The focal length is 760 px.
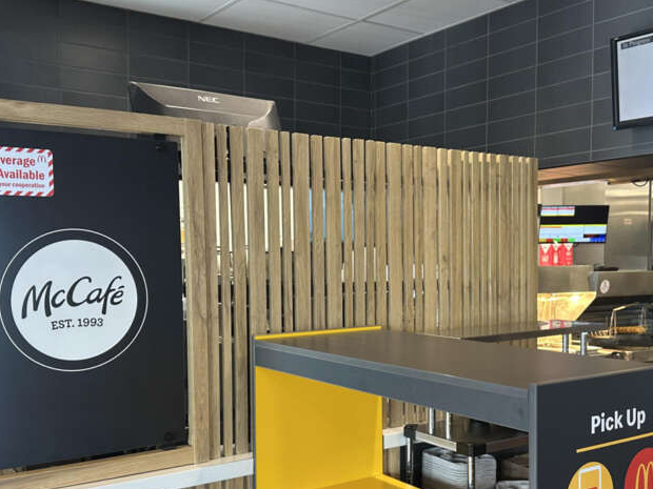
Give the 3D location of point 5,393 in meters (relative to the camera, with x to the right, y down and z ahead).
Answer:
(-0.82, 0.38, 1.94)

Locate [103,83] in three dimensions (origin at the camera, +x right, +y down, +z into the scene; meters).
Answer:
(-1.39, -1.00, 4.87)

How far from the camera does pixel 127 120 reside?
213 centimetres

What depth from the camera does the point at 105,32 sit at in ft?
16.1

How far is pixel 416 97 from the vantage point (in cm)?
558

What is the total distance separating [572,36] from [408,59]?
149 centimetres

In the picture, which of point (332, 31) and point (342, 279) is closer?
point (342, 279)

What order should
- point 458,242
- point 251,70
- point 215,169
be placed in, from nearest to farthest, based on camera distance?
point 215,169 → point 458,242 → point 251,70

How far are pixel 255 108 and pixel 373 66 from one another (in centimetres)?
335

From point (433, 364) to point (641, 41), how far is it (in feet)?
10.1

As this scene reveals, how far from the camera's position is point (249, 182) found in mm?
2312

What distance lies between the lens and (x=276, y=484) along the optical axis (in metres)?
2.29

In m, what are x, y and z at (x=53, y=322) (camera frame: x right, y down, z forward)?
(-0.71, 0.21, 2.00)

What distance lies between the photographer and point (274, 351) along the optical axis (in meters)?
2.13

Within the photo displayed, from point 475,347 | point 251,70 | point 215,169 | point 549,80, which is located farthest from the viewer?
point 251,70

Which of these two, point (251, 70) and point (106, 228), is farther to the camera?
point (251, 70)

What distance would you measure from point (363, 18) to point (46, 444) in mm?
3808

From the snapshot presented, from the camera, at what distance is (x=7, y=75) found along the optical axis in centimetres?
456

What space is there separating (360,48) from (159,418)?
421 centimetres

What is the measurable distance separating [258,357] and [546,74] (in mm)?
3143

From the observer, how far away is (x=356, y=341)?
2.10 m

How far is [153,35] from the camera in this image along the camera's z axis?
504 cm

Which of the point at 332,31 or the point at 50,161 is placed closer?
the point at 50,161
